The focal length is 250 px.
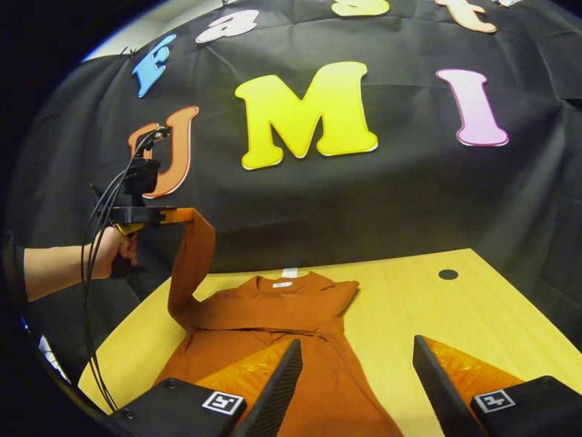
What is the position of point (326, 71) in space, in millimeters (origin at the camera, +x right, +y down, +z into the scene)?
(58, -459, 539)

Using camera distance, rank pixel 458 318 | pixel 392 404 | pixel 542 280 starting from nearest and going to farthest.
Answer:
pixel 392 404, pixel 458 318, pixel 542 280

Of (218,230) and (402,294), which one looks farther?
(218,230)

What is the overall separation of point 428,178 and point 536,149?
0.43 meters

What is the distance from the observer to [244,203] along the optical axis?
67.3cm

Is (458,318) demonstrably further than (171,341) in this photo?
No

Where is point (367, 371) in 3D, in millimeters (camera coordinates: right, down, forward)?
(103, 274, 291)

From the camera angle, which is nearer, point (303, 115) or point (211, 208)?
point (303, 115)

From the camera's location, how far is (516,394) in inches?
1.27

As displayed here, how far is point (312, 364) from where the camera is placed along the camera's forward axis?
0.33 metres

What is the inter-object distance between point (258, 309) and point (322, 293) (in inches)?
6.52

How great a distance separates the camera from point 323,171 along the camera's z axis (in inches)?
23.61

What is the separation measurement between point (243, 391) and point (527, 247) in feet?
3.00

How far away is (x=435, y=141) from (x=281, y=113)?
416mm

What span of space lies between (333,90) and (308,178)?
0.28 metres

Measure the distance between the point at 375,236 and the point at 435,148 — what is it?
333 mm

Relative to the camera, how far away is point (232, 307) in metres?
0.56

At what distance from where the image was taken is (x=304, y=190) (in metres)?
0.62

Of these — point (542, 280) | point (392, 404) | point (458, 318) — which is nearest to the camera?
point (392, 404)

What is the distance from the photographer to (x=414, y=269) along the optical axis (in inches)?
22.97

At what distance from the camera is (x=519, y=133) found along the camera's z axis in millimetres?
425

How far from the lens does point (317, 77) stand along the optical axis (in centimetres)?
54.8

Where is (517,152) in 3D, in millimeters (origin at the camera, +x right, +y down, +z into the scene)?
(643, -261, 447)
